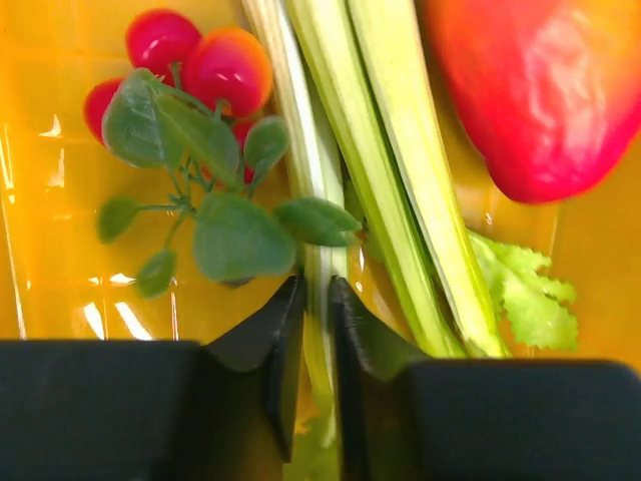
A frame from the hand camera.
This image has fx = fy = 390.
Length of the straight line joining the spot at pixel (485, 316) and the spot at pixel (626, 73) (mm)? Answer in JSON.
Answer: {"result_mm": 83}
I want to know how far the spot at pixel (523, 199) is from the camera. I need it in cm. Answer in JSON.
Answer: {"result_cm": 13.1}
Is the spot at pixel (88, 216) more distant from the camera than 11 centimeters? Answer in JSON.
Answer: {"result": true}
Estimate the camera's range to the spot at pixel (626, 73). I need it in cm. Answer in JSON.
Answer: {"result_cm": 10.6}
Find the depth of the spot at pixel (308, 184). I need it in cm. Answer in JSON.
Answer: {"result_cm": 12.7}
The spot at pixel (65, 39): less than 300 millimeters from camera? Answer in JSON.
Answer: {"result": true}
